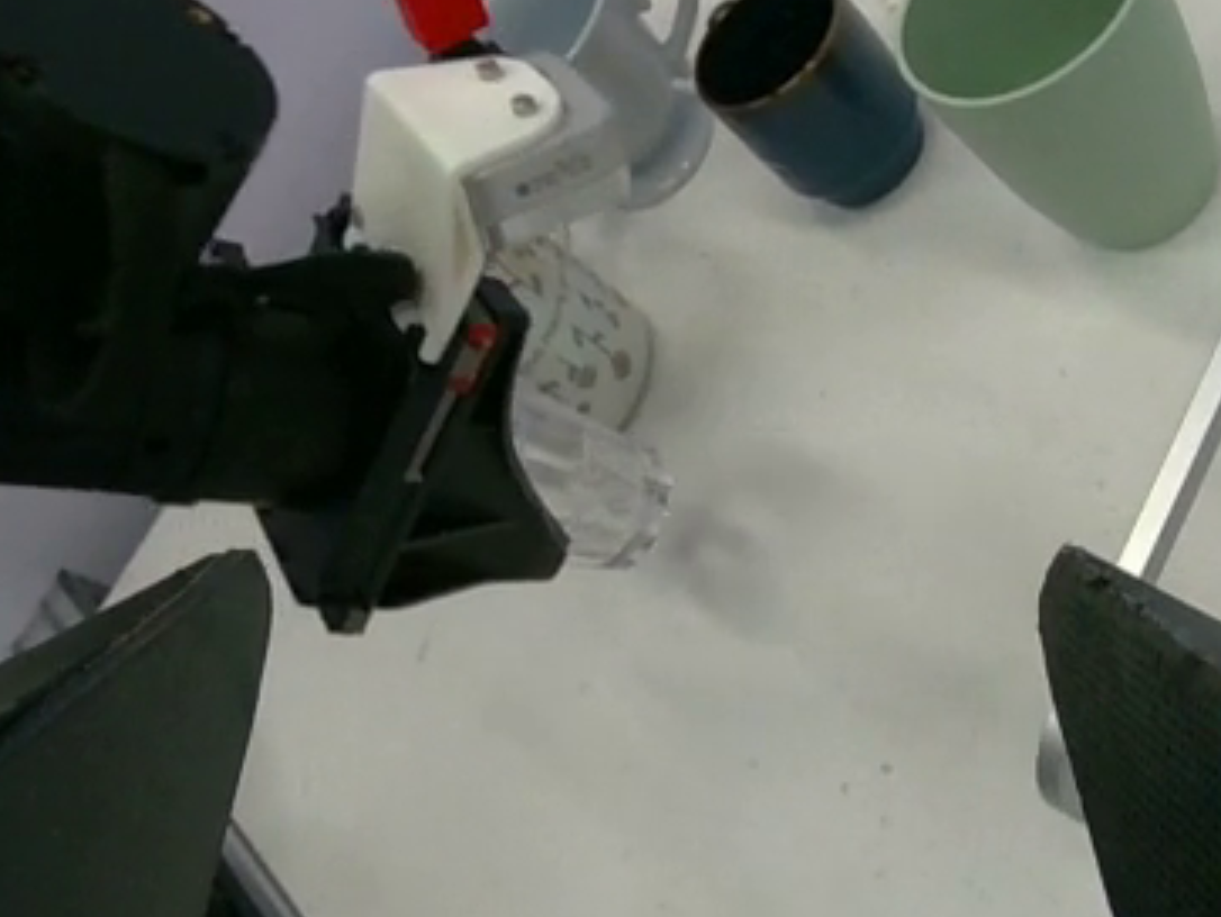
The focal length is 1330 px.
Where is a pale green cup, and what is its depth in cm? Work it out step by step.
Pixel: (1054, 109)
Opposite edges: (954, 131), (1181, 28)
Span in pixels = sqrt((1181 - 954)**2 + (131 - 28)**2) = 249 px
True span ~ 6.9 cm
Depth = focal length * true span / span in pixels = 1330 * 6.9 / 249 = 36.9 cm
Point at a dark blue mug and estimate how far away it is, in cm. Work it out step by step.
Pixel: (801, 116)
Opposite edges: (734, 2), (896, 187)
Span in pixels = sqrt((896 - 734)**2 + (187 - 2)**2) = 246 px
True span ~ 9.5 cm
Depth = focal length * true span / span in pixels = 1330 * 9.5 / 246 = 51.4 cm
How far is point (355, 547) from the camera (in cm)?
33.8
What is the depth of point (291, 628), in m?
0.64
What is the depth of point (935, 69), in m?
0.41
